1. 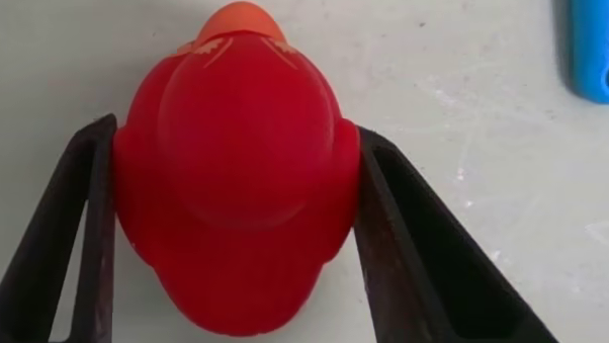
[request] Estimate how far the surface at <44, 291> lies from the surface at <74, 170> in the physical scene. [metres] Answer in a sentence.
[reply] The actual distance between the surface at <74, 170> and the surface at <44, 291> is close to 0.029 m.
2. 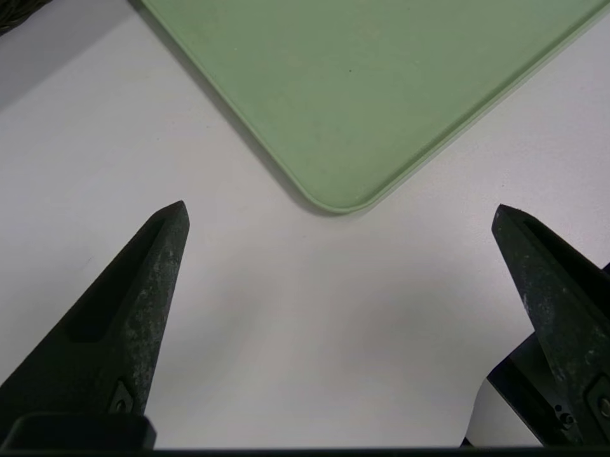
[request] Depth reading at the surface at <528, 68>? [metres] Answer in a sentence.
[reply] Measured from the camera, the surface at <528, 68> is 0.308 m away.
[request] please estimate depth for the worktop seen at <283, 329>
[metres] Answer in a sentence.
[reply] Along the camera's viewing axis, the worktop seen at <283, 329> is 0.281 m out.
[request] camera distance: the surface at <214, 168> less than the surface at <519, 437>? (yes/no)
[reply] yes
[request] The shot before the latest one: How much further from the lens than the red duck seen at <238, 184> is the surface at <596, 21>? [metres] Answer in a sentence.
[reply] The additional distance from the camera to the surface at <596, 21>, beyond the red duck seen at <238, 184>, is 0.035 m.
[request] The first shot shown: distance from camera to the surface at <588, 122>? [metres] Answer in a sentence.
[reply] From the lens, the surface at <588, 122> is about 0.154 m away.
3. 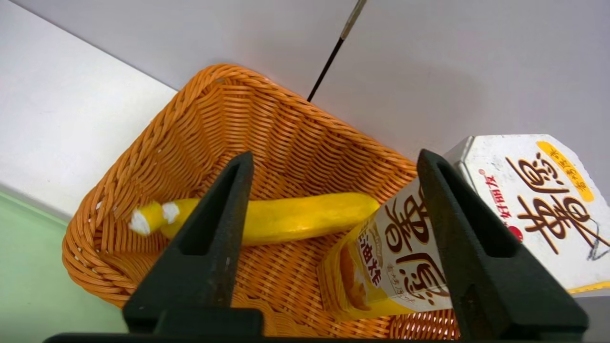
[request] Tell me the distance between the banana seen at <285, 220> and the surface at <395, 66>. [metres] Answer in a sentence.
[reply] The direct distance between the banana seen at <285, 220> and the surface at <395, 66> works out to 0.149 m.
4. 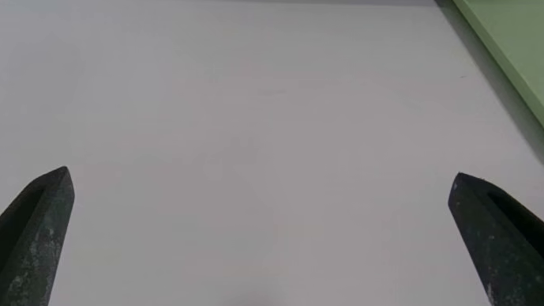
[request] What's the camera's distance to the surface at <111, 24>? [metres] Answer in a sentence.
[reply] The depth of the surface at <111, 24> is 0.374 m.
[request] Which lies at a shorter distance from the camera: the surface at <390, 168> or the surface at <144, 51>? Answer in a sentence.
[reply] Checking the surface at <390, 168> against the surface at <144, 51>, the one with less depth is the surface at <390, 168>.
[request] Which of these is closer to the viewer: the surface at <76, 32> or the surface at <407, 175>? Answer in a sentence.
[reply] Between the surface at <76, 32> and the surface at <407, 175>, the one that comes first in depth is the surface at <407, 175>.
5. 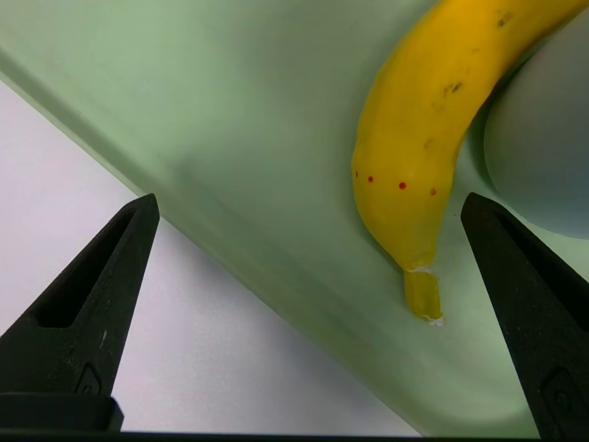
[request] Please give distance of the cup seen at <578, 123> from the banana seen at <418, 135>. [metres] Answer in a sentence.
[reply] Going straight from the cup seen at <578, 123> to the banana seen at <418, 135> covers 0.041 m.
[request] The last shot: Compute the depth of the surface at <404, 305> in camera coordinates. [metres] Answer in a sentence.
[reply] Seen from the camera, the surface at <404, 305> lies at a depth of 0.157 m.
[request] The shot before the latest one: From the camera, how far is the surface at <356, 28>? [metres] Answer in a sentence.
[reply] In camera coordinates, the surface at <356, 28> has a depth of 0.393 m.
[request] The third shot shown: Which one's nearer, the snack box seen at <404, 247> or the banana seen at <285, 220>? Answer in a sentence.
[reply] Between the snack box seen at <404, 247> and the banana seen at <285, 220>, the one more in the foreground is the snack box.
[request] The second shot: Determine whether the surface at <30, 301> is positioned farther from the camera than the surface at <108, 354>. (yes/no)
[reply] yes
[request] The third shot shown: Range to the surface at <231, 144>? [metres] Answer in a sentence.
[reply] The surface at <231, 144> is at a depth of 0.311 m.
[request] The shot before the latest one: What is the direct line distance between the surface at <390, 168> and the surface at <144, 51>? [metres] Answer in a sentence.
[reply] A string stretched from the surface at <390, 168> to the surface at <144, 51> would measure 0.183 m.
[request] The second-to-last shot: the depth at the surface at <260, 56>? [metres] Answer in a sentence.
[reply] The estimated depth of the surface at <260, 56> from the camera is 0.351 m.
